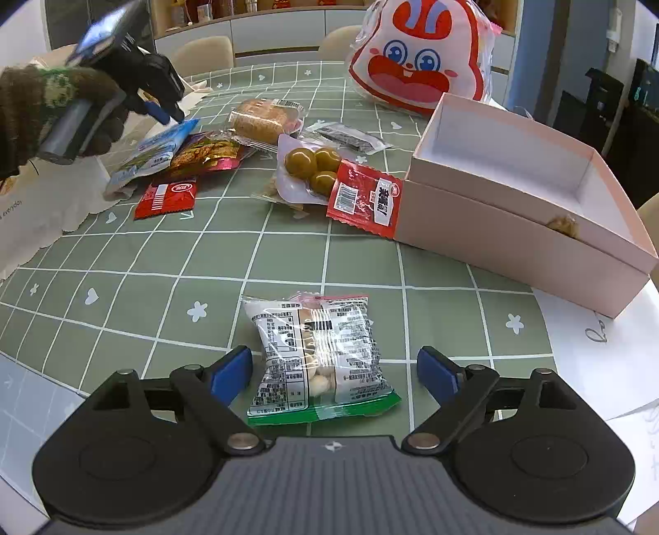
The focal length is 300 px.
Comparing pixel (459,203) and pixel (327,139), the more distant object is pixel (327,139).
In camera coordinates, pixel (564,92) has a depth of 138.2 cm.
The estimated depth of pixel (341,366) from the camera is 12.9 cm.
